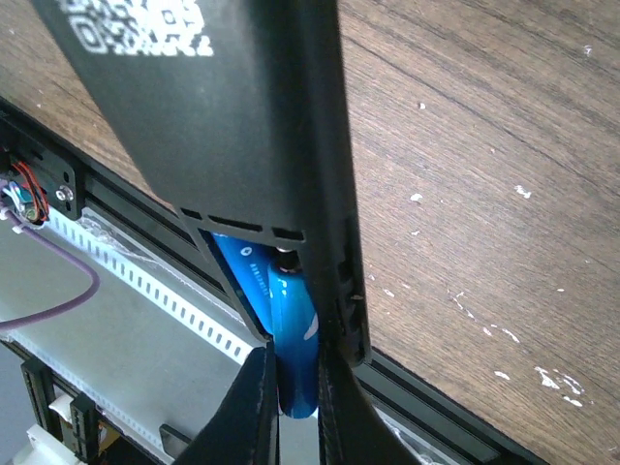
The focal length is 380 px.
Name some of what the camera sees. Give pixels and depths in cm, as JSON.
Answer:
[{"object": "remote", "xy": [223, 116], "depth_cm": 4.5}]

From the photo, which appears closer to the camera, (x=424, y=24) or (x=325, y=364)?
(x=325, y=364)

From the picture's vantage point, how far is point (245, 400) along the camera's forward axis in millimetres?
66

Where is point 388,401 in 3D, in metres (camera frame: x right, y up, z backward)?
(0.066, -0.138, -0.308)

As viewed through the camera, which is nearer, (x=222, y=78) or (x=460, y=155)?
(x=222, y=78)

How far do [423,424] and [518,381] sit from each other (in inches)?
3.88

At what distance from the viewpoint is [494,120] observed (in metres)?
0.175

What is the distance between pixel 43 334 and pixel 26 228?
0.833 feet

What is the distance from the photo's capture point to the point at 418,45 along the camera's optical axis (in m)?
0.173

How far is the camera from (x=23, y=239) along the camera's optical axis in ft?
1.464

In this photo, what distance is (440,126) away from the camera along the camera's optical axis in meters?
0.187

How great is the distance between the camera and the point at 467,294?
0.228 m

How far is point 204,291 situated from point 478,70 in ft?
0.888

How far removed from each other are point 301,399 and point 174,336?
35.0cm

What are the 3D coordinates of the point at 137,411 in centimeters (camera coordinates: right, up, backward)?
(-26.2, -27.3, -57.3)

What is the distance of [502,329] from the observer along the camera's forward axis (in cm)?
23.0

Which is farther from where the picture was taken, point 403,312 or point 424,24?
point 403,312

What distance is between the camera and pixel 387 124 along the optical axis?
197 mm
